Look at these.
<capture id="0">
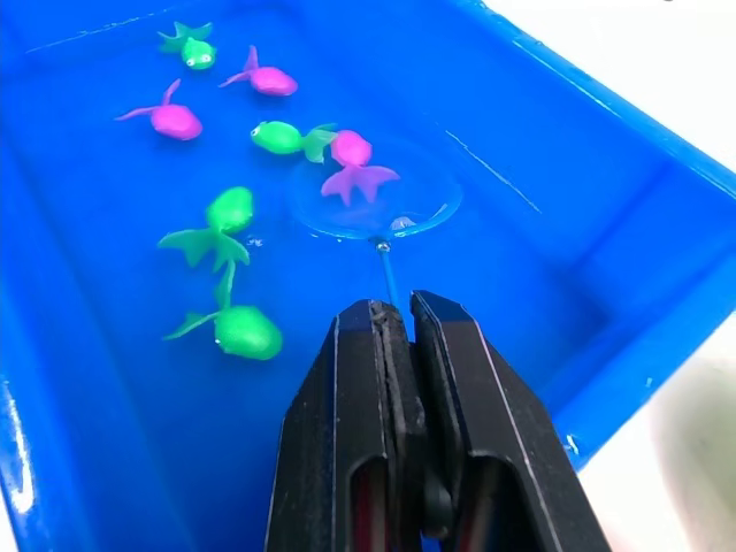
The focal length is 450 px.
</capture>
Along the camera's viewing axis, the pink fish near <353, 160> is 20.0 cm out.
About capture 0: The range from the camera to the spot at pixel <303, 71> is 24.2 cm.
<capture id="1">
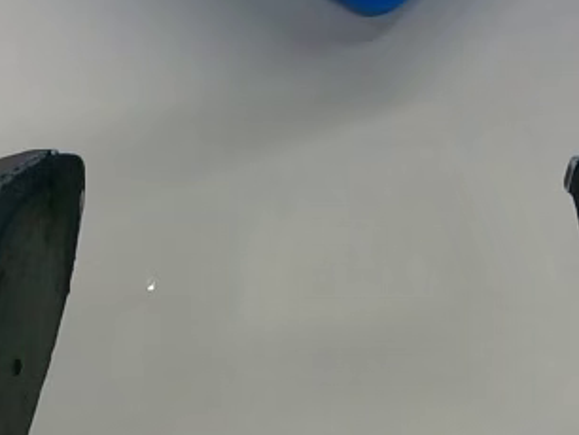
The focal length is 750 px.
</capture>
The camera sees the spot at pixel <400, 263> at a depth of 17.4 cm.
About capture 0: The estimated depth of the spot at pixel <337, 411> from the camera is 6.1 cm.
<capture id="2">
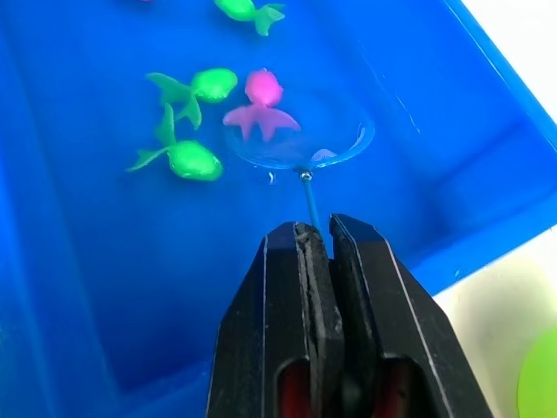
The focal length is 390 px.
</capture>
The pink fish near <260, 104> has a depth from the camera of 19.3 cm.
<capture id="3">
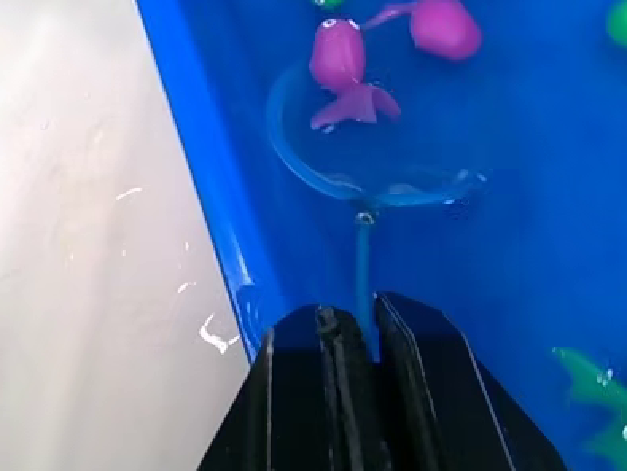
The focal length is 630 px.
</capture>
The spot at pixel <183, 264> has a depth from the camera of 23.3 cm.
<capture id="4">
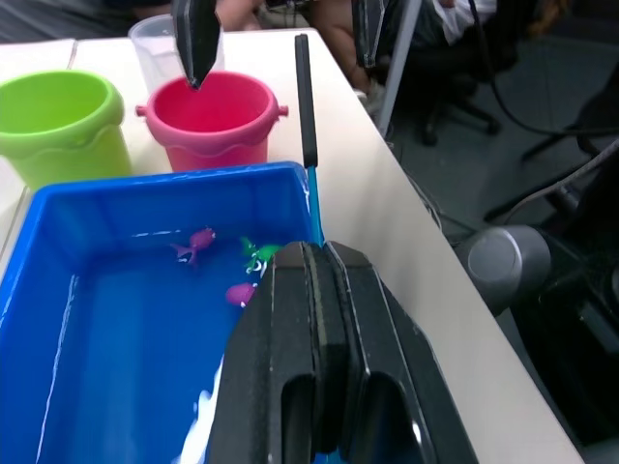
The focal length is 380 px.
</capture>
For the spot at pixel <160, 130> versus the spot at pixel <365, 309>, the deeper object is the spot at pixel <160, 130>.
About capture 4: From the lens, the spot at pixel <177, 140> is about 30.9 cm away.
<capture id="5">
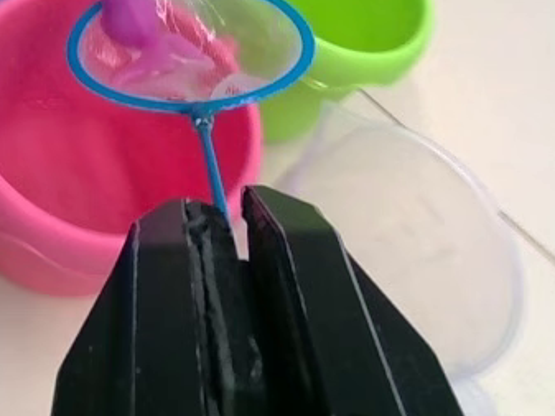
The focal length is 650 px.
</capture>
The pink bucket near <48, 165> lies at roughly 27.6 cm from the camera.
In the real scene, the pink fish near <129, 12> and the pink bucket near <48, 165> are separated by 10.7 cm, point to point.
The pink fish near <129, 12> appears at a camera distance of 19.6 cm.
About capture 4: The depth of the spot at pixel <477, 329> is 29.5 cm.
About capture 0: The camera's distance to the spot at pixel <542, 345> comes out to 17.1 cm.
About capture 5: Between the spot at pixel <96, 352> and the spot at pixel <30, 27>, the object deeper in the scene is the spot at pixel <30, 27>.
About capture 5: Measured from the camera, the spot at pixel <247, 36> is 20.9 cm away.
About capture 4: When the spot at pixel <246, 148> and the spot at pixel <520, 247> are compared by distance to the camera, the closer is the spot at pixel <246, 148>.
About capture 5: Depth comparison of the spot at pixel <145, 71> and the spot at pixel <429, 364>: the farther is the spot at pixel <145, 71>.
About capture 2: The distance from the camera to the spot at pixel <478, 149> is 18.3 cm.
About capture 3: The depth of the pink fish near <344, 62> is 18.4 cm.
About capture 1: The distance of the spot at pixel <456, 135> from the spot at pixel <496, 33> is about 3.5 cm.
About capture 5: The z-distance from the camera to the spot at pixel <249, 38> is 20.9 cm.
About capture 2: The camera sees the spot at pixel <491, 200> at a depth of 18.2 cm.
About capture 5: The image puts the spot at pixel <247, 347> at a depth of 6.5 cm.
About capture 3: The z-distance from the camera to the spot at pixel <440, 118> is 18.3 cm.
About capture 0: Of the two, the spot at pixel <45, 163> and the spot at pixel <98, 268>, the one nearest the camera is the spot at pixel <98, 268>.
